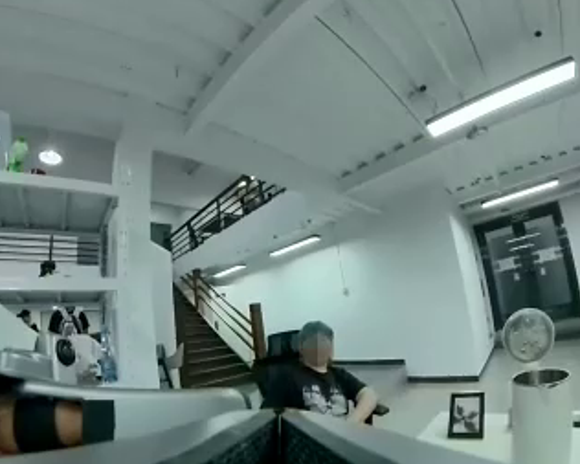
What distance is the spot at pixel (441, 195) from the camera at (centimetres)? Somewhere near 381.9 cm.
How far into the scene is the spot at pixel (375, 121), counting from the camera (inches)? That's 101.3 in.
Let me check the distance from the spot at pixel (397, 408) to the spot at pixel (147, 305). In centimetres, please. It comes to 297.2 cm.
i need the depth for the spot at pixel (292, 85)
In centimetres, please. Estimated at 206.8 cm.
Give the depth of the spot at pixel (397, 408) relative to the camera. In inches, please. The depth is 107.7 in.
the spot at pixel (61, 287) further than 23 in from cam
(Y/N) Y
